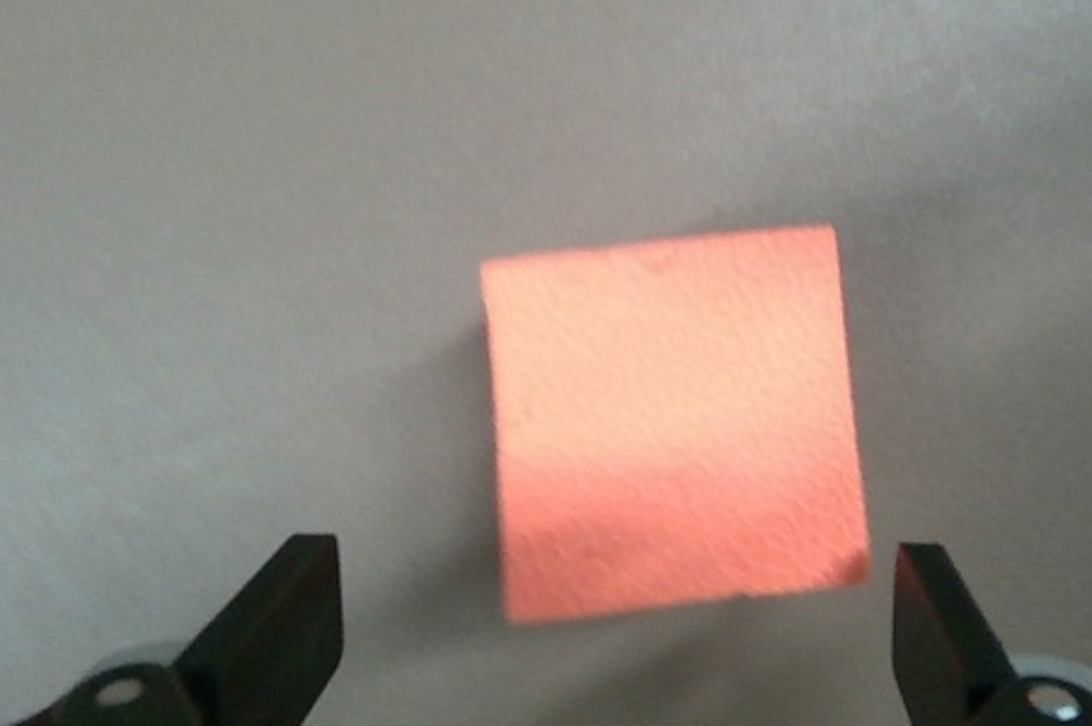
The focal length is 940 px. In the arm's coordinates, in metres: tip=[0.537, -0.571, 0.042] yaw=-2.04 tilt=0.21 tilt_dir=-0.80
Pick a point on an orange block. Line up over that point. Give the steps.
Orange block: at (674, 402)
Where the gripper would land: (619, 597)
Offset right in the image ≈ 0.009 m
Offset up in the image ≈ 0.035 m
Image right, in the arm's axes = (cos(yaw), sin(yaw)) = (cos(-2.04), sin(-2.04)) = (-0.452, -0.892)
Image up, in the arm's axes = (-sin(yaw), cos(yaw)) = (0.892, -0.452)
Move = offset right * image right + offset up * image up = 0.009 * (-0.452, -0.892) + 0.035 * (0.892, -0.452) = (0.027, -0.024) m
New position = tip + move = (0.537, -0.571) + (0.027, -0.024) = (0.564, -0.595) m
Distance to move = sqrt(0.027^2 + (-0.024)^2) = 0.036 m
Already lined up (within 0.02 m)? 0.036 >= 0.02, so no
